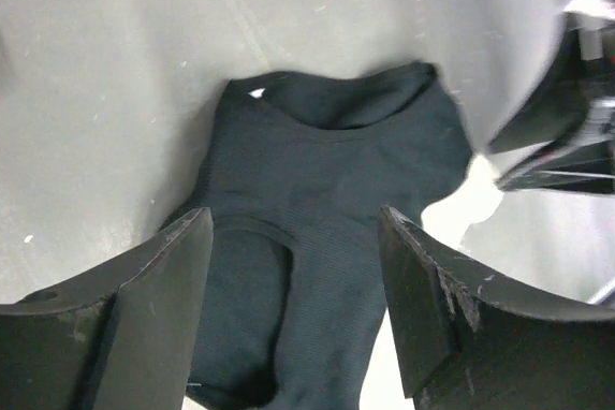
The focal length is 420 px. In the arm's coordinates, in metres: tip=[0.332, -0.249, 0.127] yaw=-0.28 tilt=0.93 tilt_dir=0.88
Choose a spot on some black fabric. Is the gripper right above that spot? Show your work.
Black fabric: at (302, 166)
Where the gripper would land: (208, 190)
Gap right in the image: about 0.063 m
Gap up in the image: about 0.012 m
Image right, in the arm's axes = (cos(yaw), sin(yaw)) = (cos(-0.28), sin(-0.28)) = (0.961, -0.276)
Image up, in the arm's axes = (-sin(yaw), cos(yaw)) = (0.276, 0.961)
Move = gap right * image right + gap up * image up = 0.063 * (0.961, -0.276) + 0.012 * (0.276, 0.961) = (0.064, -0.006) m
New position = tip + move = (0.332, -0.249) + (0.064, -0.006) = (0.396, -0.255) m
Length of the move = sqrt(0.064^2 + (-0.006)^2) = 0.064 m
Lined up (within 0.02 m)? 0.064 >= 0.02, so no
